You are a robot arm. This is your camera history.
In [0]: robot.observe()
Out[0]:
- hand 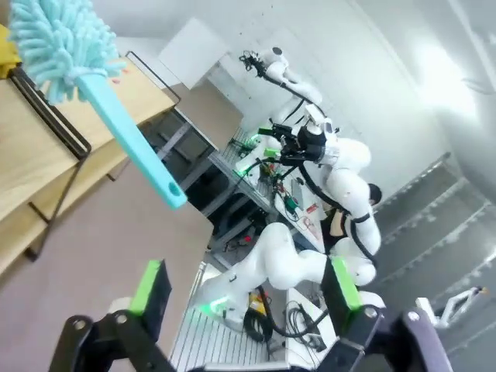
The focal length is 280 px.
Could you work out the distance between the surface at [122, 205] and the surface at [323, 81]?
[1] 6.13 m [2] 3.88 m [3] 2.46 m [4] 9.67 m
[2]
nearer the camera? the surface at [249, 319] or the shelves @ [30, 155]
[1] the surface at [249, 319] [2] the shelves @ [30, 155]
[2]
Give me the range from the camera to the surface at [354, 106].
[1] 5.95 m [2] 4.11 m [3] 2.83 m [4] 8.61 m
[2]
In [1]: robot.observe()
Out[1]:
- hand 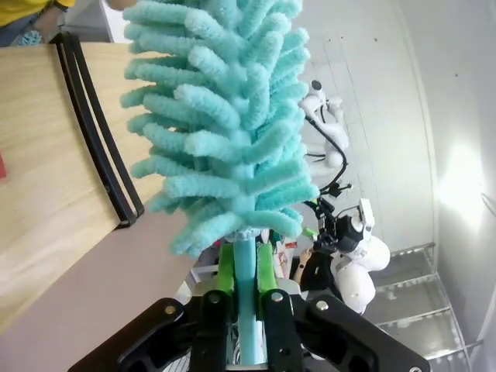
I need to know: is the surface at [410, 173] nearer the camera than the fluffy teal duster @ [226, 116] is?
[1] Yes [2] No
[2]
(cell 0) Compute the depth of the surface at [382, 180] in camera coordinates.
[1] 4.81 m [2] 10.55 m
[1]
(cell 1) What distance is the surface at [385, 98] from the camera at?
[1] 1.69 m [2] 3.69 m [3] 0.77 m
[2]
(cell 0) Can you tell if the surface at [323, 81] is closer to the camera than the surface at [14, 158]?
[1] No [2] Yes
[1]
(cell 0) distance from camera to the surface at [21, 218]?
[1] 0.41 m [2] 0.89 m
[1]
